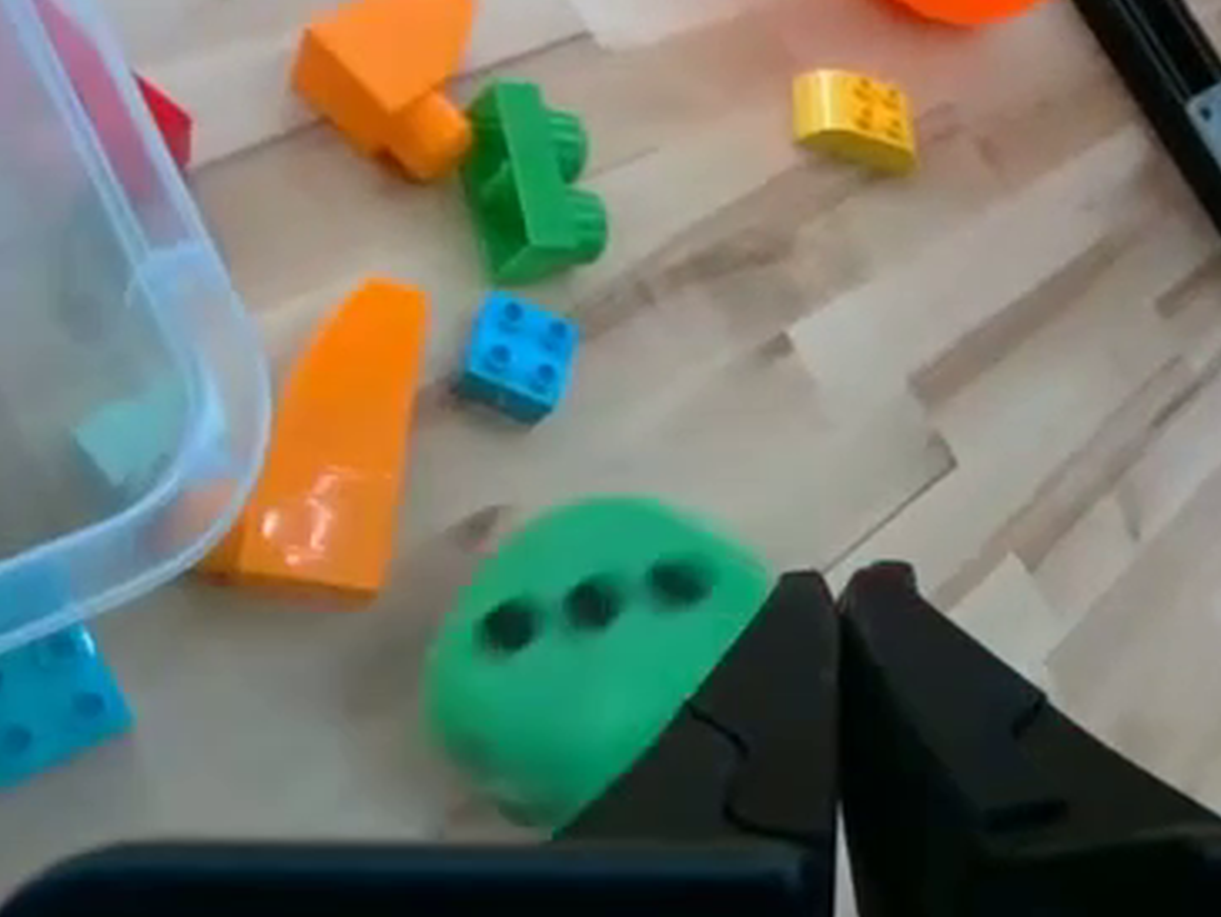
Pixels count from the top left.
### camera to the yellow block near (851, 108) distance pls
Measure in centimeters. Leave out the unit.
47.4

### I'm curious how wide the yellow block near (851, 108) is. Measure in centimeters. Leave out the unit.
3.6

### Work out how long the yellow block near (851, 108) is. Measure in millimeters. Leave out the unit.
54

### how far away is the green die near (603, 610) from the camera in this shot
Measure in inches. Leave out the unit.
10.9

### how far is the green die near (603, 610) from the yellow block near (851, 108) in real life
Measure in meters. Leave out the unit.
0.285

